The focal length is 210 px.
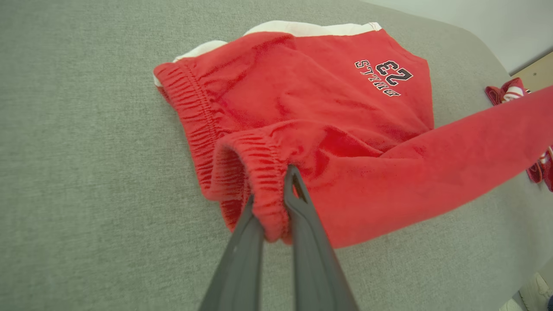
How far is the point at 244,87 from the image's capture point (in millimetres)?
163

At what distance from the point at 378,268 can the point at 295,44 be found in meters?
0.211

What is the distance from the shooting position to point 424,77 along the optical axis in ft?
0.835

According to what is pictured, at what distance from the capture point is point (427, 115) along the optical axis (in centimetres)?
23.1

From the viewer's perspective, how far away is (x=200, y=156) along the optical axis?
0.131m

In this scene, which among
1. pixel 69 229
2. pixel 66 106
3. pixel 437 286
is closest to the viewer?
pixel 69 229

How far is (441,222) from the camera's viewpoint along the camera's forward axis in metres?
0.195

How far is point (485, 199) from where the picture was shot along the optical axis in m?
0.230

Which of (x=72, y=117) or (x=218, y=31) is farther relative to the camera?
(x=218, y=31)

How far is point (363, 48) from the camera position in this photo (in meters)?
0.250

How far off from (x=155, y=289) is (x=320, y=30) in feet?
0.889

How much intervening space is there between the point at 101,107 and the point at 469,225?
0.342 m

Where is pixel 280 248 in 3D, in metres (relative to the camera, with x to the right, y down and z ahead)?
(0.003, 0.067, 0.141)

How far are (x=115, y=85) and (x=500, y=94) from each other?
489 millimetres

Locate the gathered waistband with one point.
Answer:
(268, 195)

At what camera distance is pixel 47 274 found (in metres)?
0.102

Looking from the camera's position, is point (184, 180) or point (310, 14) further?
point (310, 14)

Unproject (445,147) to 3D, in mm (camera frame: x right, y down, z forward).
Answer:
(111, -1, 135)
